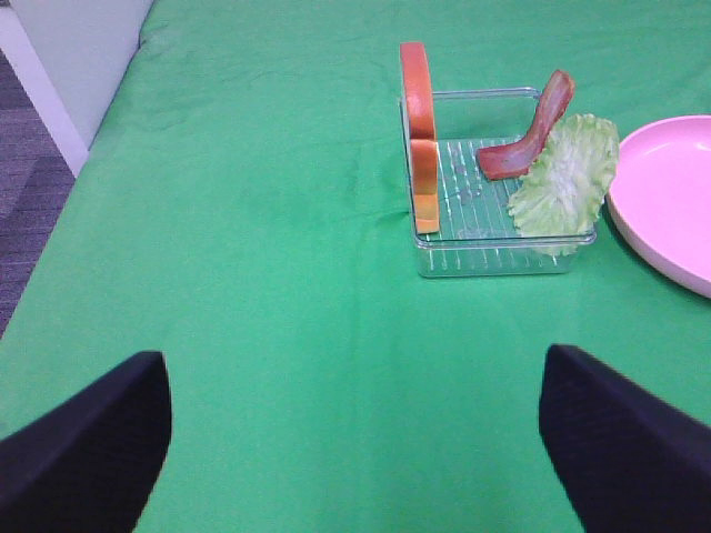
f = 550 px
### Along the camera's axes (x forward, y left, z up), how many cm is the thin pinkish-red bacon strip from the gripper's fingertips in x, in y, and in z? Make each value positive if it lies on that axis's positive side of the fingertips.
(40.2, -14.2, 10.9)

